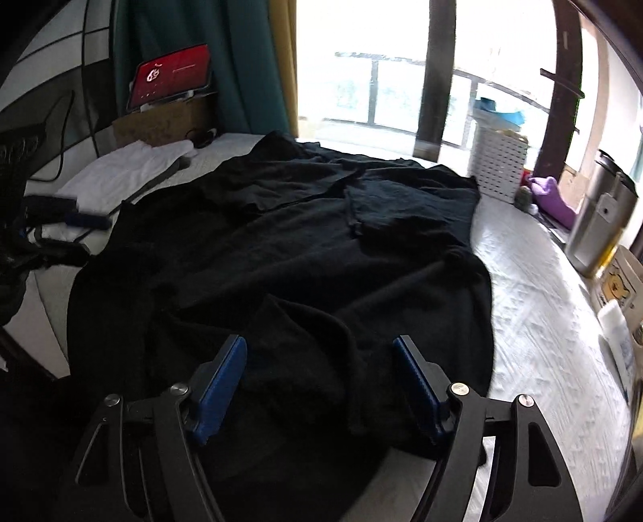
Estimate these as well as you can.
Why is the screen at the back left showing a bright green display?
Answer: The display on that screen is actually red, not green.
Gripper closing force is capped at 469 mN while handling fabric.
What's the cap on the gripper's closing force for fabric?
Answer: 469 mN
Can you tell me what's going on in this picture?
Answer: A dark piece of clothing lies spread on a white-covered table near bright windows, with black and blue gripper jaws in the foreground and various items around the table's edge.
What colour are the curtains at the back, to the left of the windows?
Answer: They are dark teal, with a yellowish strip beside the window.
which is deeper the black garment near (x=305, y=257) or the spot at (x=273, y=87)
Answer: The spot at (x=273, y=87).
